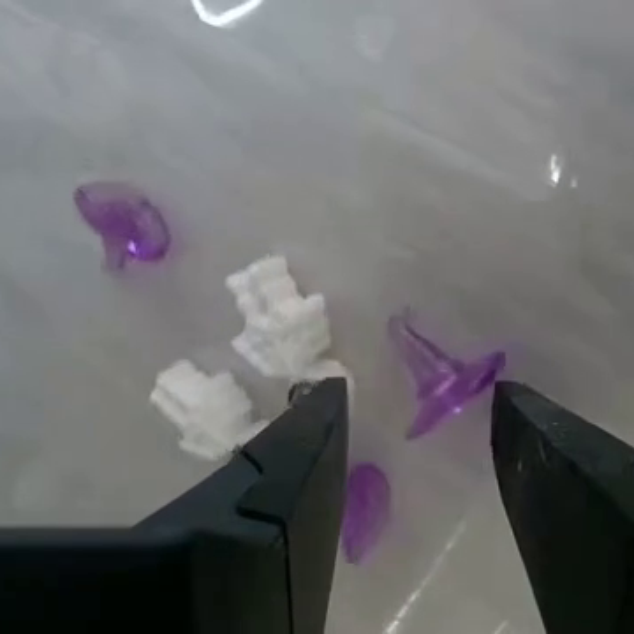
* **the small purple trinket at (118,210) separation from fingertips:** 86 mm
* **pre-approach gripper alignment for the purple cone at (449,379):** 4 mm to the right, 5 mm up
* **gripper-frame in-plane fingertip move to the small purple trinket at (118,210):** 71 mm to the left, 32 mm up
